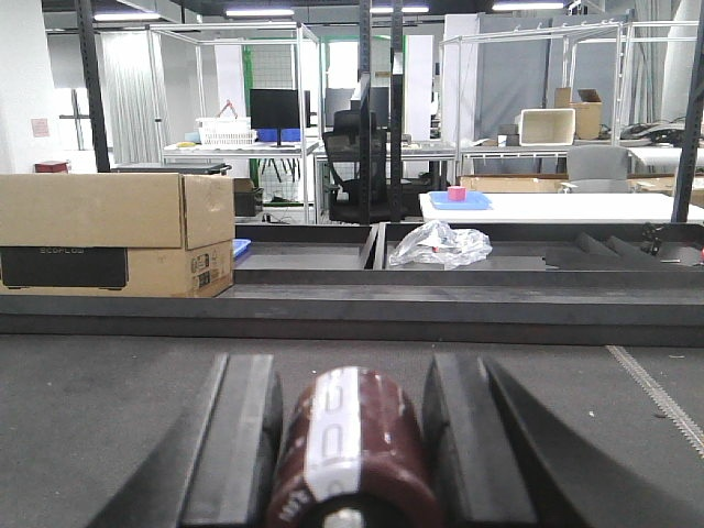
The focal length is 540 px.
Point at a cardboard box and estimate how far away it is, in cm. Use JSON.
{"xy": [125, 235], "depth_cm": 95.5}
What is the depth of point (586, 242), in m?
1.702
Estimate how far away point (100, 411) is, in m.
0.748
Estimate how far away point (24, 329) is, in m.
1.000
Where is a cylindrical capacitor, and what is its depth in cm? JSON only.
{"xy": [350, 472], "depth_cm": 8.0}
